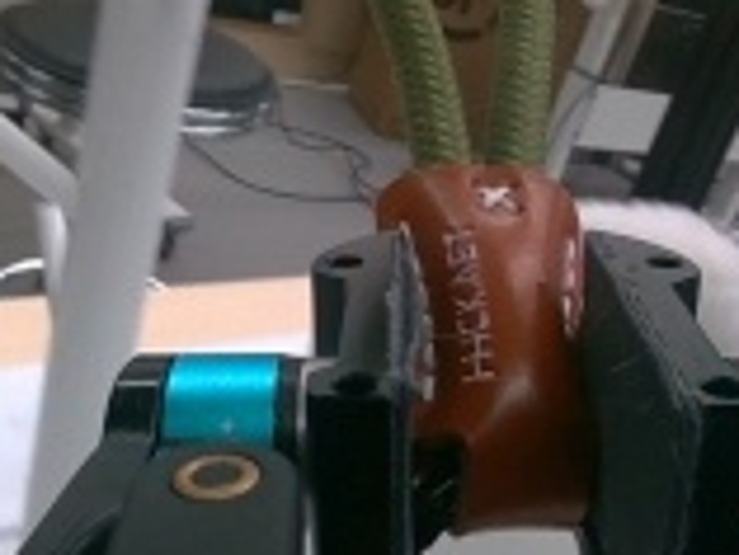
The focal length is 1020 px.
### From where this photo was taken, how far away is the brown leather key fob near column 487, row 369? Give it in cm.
~9.9 cm

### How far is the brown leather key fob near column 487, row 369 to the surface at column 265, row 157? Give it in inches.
~92.9 in

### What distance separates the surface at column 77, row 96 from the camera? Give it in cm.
~103.5 cm

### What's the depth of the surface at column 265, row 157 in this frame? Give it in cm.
~242.8 cm

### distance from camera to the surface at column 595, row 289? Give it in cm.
~10.2 cm

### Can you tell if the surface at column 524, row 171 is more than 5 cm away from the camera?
yes

